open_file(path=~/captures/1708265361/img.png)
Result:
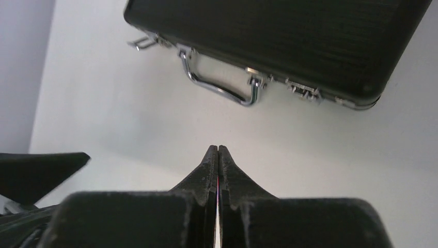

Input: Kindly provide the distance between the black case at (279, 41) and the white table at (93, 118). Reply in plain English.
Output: A string stretched from the black case at (279, 41) to the white table at (93, 118) would measure 36 centimetres.
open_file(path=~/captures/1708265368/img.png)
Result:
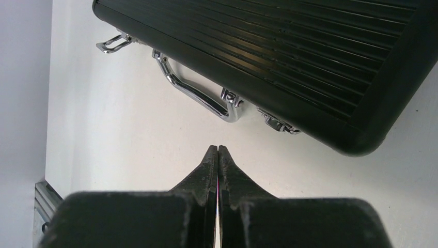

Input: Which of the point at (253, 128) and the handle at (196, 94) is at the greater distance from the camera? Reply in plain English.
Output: Comparing how far the point at (253, 128) and the handle at (196, 94) are from the camera, the farther is the handle at (196, 94).
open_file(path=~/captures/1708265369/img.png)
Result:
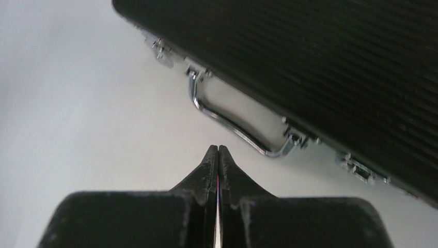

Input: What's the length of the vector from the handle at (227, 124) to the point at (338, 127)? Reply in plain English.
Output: The estimated distance from the point at (338, 127) to the handle at (227, 124) is 10 centimetres.
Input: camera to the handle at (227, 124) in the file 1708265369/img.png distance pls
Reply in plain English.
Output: The handle at (227, 124) in the file 1708265369/img.png has a depth from the camera of 21 centimetres.
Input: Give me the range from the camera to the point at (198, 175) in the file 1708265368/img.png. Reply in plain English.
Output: The camera sees the point at (198, 175) in the file 1708265368/img.png at a depth of 9 centimetres.
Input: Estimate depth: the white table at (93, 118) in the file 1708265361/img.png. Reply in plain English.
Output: The picture puts the white table at (93, 118) in the file 1708265361/img.png at a depth of 40 centimetres.
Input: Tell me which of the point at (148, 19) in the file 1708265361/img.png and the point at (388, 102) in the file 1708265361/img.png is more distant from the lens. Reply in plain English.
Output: Depth comparison of the point at (148, 19) in the file 1708265361/img.png and the point at (388, 102) in the file 1708265361/img.png: the farther is the point at (148, 19) in the file 1708265361/img.png.
